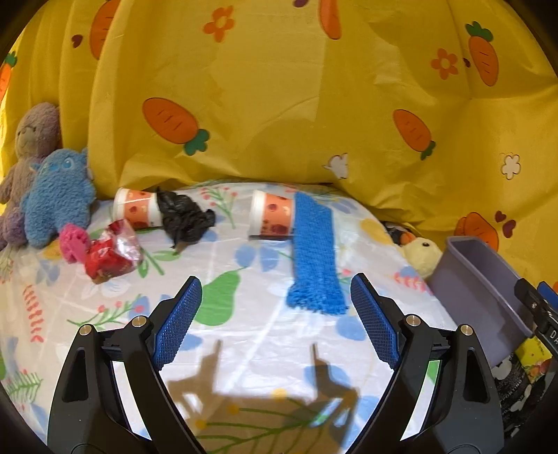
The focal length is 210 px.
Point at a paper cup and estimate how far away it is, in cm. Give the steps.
Position in the image: (272, 213)
Edges: (270, 236), (274, 194)
Size in the image = sqrt((274 - 270)^2 + (236 - 194)^2) = 42 px
Actual size: about 6.2 cm
Depth = focal length * actual size / size in the image = 210 * 6.2 / 42 = 31.0 cm
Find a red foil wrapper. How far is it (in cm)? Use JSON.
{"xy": [115, 254], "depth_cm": 21.9}
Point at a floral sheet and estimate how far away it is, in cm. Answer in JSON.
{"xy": [262, 375], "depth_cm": 16.0}
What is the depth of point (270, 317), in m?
0.219
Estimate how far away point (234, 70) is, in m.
0.300
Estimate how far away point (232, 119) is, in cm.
36.0
